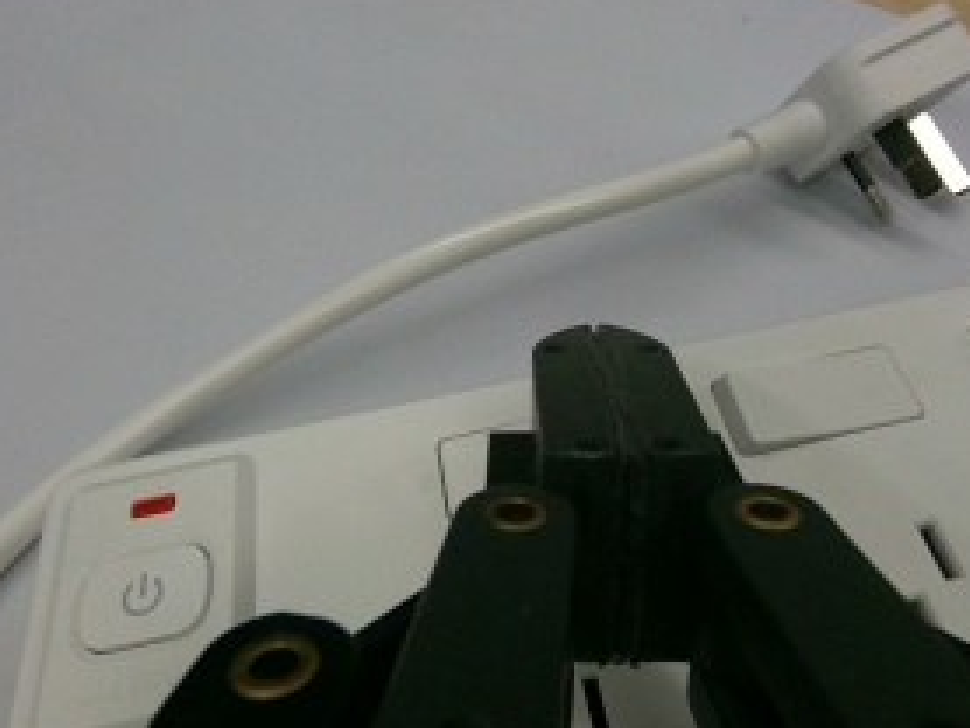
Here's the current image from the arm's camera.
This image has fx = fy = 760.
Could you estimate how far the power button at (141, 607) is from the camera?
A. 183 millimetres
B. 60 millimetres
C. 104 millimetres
C.

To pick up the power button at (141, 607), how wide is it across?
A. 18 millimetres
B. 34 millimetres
A.

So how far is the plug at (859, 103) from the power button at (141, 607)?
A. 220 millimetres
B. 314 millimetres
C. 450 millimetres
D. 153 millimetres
D.

